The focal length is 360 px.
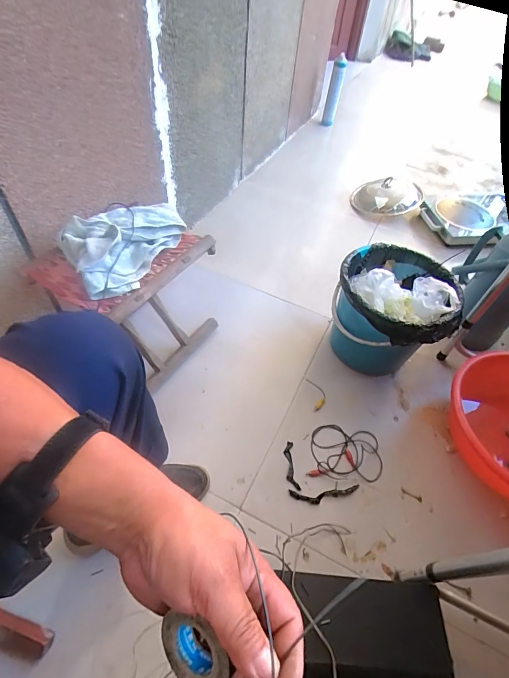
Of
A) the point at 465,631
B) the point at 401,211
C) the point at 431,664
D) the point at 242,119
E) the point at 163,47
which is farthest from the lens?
the point at 401,211

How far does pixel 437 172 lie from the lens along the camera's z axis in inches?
58.87

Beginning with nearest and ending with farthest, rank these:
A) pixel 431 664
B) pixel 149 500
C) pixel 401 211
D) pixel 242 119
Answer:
pixel 149 500 < pixel 431 664 < pixel 242 119 < pixel 401 211

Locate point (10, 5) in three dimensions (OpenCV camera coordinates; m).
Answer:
(-0.411, -0.563, 0.607)

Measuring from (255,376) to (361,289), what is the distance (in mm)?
342

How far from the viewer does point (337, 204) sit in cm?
144.5

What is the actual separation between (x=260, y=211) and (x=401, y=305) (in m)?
0.875

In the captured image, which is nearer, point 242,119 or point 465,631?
point 465,631

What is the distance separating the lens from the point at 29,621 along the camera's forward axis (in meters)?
0.585

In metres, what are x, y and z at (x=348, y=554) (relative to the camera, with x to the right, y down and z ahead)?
(0.184, 0.420, 0.703)

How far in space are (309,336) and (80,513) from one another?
0.812 m

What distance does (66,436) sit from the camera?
10.35 inches

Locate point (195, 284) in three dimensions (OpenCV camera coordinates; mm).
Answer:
(-179, -168, 1103)

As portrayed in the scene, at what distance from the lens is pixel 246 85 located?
1053 mm

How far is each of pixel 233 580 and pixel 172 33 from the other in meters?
0.946

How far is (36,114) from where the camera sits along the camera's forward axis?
2.293 feet

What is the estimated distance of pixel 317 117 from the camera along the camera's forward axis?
5.511ft

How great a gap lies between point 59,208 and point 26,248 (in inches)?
4.42

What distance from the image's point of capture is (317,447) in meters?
0.820

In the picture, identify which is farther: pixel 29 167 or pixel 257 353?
pixel 257 353

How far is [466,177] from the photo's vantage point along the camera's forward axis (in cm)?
153.0

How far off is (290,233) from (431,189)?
0.599 meters

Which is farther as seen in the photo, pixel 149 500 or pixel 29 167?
pixel 29 167
